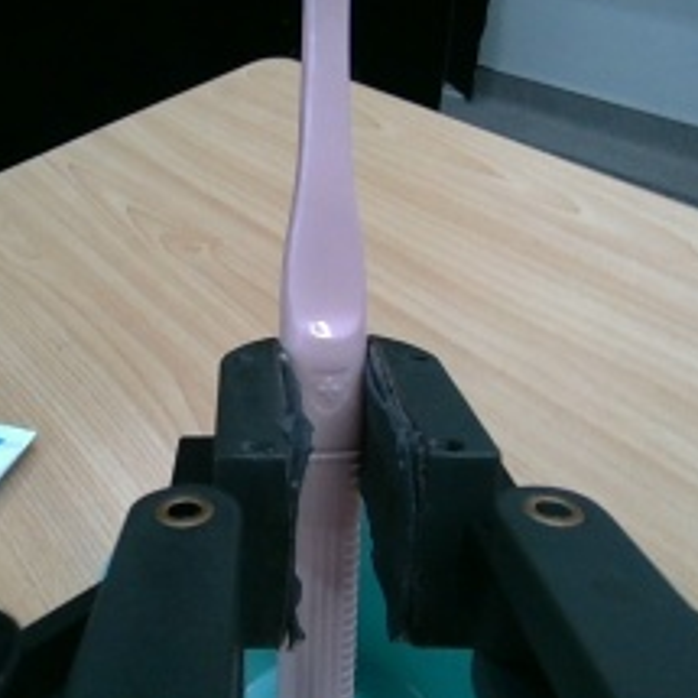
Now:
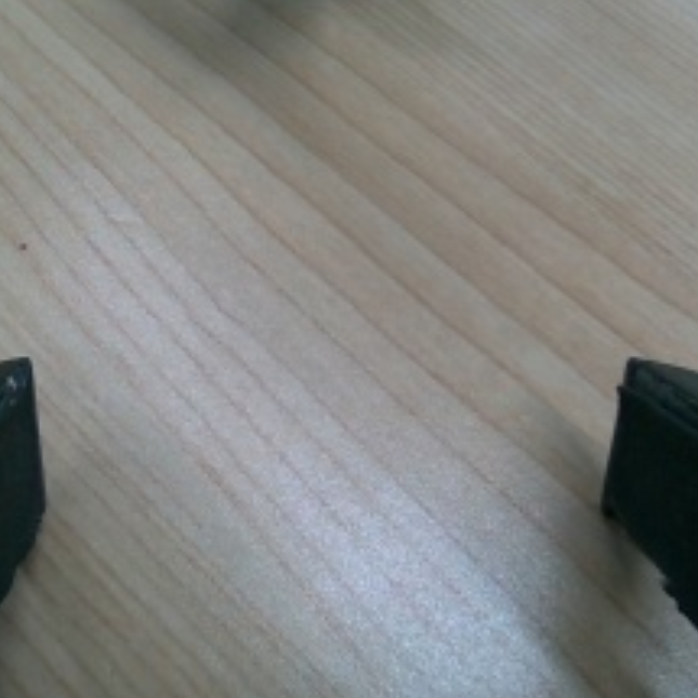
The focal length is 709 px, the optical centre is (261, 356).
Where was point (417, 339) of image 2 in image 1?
out of view
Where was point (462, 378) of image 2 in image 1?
out of view
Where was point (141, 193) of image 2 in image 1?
out of view
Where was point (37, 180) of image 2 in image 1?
out of view
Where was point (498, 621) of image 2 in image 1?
out of view
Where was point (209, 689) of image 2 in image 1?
out of view
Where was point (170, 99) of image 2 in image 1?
out of view
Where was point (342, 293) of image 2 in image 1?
out of view
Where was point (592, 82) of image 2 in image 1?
out of view
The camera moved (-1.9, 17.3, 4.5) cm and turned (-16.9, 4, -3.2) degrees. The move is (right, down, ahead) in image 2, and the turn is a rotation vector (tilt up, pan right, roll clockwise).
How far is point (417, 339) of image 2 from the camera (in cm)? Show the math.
Match in image 1: out of view, so can't triangulate
Depth by eye ≈ 11.4 cm
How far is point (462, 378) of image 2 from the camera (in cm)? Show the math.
Match in image 1: out of view, so can't triangulate
Depth by eye ≈ 11.1 cm
